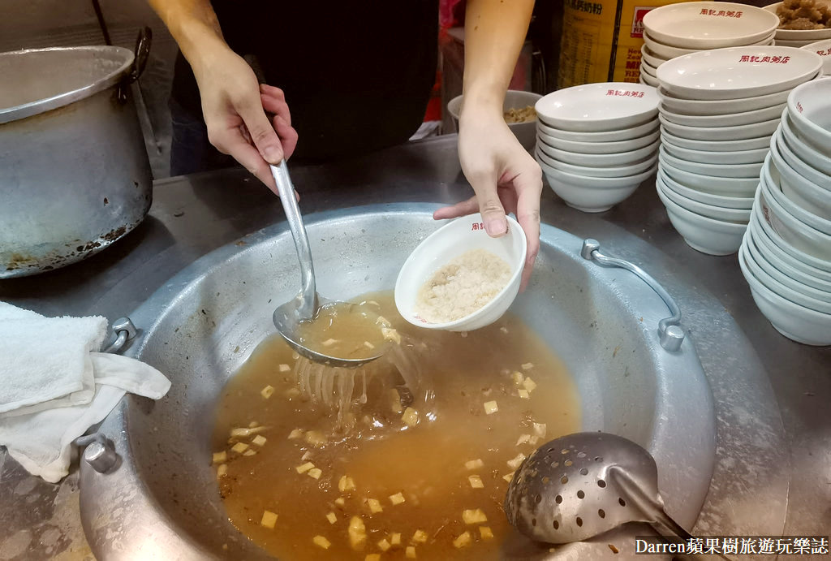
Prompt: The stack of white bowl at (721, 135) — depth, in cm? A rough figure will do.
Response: 49 cm

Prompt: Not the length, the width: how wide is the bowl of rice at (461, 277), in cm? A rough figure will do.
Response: 12 cm

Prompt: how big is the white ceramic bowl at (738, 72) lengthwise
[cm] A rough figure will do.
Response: 14 cm

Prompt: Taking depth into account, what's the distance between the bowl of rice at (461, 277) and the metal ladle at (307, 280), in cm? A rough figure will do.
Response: 13 cm

